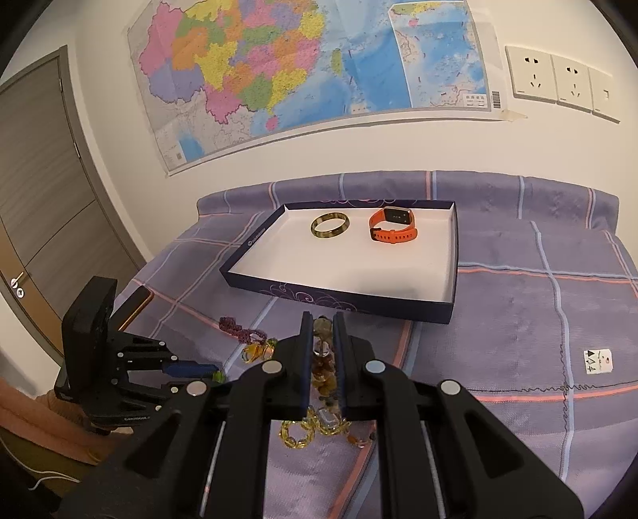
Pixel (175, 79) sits 44.8 centimetres from the camera.
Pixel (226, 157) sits 56.4 centimetres from the camera.
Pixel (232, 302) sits 31.6 centimetres from the camera.
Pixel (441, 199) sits 38.0 centimetres from the camera.
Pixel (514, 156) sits 28.9 centimetres from the camera.
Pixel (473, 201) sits 35.0 centimetres from the camera.
